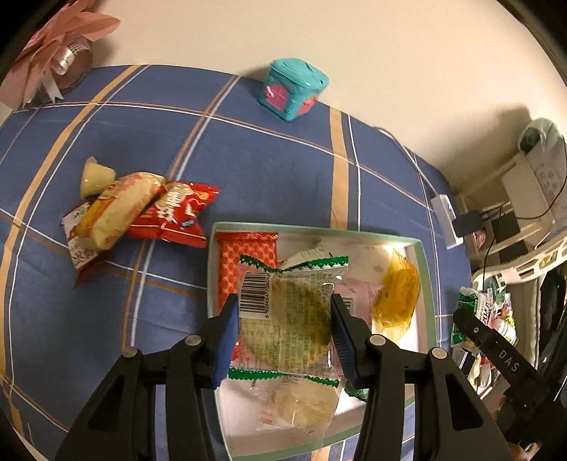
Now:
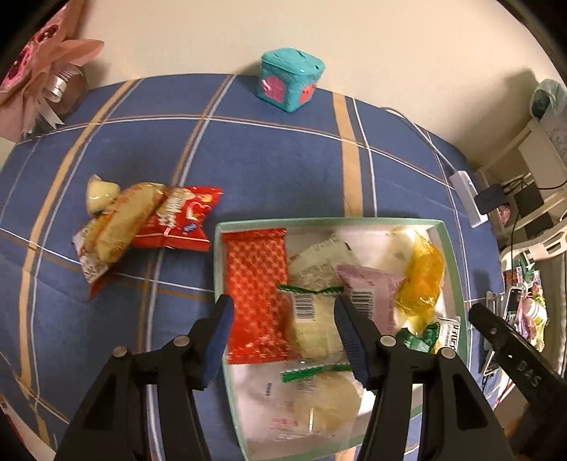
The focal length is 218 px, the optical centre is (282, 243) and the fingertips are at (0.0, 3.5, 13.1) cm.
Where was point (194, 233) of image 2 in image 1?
[191, 229]
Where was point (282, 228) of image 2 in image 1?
[274, 233]
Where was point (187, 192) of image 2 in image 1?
[187, 188]
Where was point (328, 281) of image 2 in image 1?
[313, 286]
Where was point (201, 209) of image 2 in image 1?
[198, 205]
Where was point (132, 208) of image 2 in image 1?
[131, 197]
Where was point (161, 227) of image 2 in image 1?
[158, 219]
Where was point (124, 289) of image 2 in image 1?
[111, 278]
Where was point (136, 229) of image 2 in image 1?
[132, 218]
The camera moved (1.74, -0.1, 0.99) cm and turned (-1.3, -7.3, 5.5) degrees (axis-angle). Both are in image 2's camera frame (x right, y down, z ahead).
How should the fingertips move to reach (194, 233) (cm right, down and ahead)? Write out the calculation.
Same point in image 1: (191, 229)
Lens distortion: small
With the camera's turn undone = (191, 229) rotated by (1.3, 7.3, -5.5) degrees = (221, 232)
Shift in x = 221 - 194 = 27 px
Pixels from centre = 221 - 282 = -61 px
Depth = (focal length · move right - pixels from centre · move ahead) / shift = (218 · 1.74 - (-61) · 0.99) / 27 = (379.32 - (-60.39)) / 27 = 439.71 / 27 = 16.3 cm
Right of the camera ≈ -7.0 cm
Down from the camera ≈ -0.8 cm
Offset = (right, down, depth) - fingertips = (-7.0, -0.8, 16.3) - (0.0, 3.5, 13.1) = (-7.0, -4.3, 3.2) cm
Would the fingertips close on that exact spot? no
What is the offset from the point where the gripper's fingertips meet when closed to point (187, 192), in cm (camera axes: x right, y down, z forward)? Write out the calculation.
Same point in image 1: (187, 188)
Lens distortion: small
With the camera's turn undone = (187, 188) rotated by (1.3, 7.3, -5.5) degrees = (213, 193)
Shift in x = 213 - 187 = 26 px
Pixels from centre = 213 - 282 = -69 px
Depth = (focal length · move right - pixels from centre · move ahead) / shift = (218 · 1.74 - (-69) · 0.99) / 26 = (379.32 - (-68.31)) / 26 = 447.63 / 26 = 17.2 cm
Right of the camera ≈ -8.2 cm
Down from the camera ≈ -4.4 cm
Offset = (right, down, depth) - fingertips = (-8.2, -4.4, 17.2) - (0.0, 3.5, 13.1) = (-8.2, -7.9, 4.1) cm
Would the fingertips close on that exact spot? no
